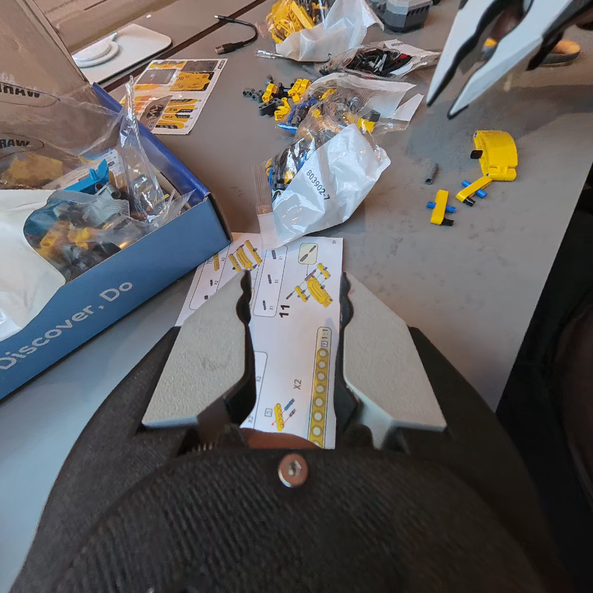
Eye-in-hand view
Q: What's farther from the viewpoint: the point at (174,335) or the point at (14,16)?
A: the point at (14,16)
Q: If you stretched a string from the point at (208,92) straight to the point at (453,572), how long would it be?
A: about 47.6 cm
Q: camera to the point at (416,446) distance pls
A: about 5.7 cm
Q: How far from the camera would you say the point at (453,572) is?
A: about 3.8 cm
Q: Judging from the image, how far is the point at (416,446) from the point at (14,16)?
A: about 43.9 cm
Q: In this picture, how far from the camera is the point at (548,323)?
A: about 27.6 cm
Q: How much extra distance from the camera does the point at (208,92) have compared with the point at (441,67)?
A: about 13.3 cm
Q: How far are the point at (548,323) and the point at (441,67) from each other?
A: about 28.2 cm
